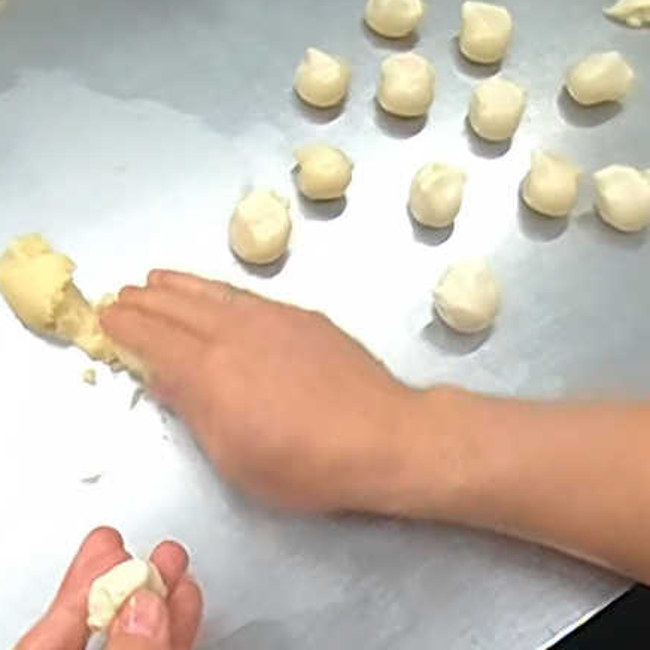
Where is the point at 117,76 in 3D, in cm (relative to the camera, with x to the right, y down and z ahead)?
(-12.6, -15.0, 53.4)

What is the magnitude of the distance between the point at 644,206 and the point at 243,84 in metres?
0.246

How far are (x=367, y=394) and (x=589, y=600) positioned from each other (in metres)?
0.144

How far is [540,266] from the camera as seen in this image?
1.623 feet

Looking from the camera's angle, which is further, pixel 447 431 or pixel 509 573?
pixel 509 573

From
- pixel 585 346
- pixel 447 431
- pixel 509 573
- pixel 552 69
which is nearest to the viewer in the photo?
pixel 447 431

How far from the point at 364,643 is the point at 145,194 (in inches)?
10.38

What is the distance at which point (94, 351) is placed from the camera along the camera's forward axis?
1.498 feet

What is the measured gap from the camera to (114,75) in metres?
0.534

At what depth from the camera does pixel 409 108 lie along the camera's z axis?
0.520 meters

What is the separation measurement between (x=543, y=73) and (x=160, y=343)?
0.312 metres

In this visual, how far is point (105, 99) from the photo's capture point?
0.526m

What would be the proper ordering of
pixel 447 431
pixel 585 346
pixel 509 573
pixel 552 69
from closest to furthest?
pixel 447 431 < pixel 509 573 < pixel 585 346 < pixel 552 69

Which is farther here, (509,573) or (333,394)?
(509,573)

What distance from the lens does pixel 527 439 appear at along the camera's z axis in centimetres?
36.5

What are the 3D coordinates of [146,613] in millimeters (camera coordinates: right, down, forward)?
(-64, 104, 332)

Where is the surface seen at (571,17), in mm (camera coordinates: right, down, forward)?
(165, -206, 585)

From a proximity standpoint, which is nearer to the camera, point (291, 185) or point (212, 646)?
point (212, 646)

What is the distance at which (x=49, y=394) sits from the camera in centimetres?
45.4

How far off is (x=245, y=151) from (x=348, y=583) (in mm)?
247

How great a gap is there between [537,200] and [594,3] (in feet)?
0.613

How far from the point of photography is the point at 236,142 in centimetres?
52.1

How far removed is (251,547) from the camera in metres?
0.423
